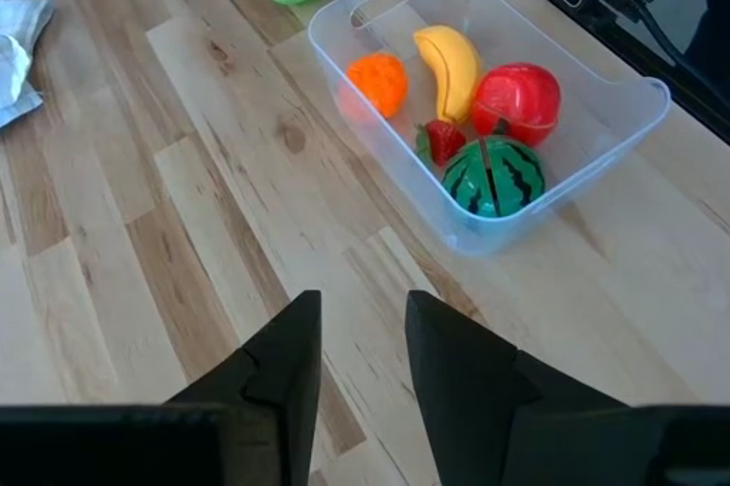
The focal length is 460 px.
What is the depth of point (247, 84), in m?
0.403
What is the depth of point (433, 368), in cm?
8.6
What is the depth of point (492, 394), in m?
0.063
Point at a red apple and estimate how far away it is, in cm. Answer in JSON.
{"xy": [517, 94], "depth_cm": 29.9}
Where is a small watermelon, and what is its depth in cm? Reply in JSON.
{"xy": [492, 192], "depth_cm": 27.6}
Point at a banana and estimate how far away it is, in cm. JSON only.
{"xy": [448, 51], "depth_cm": 33.4}
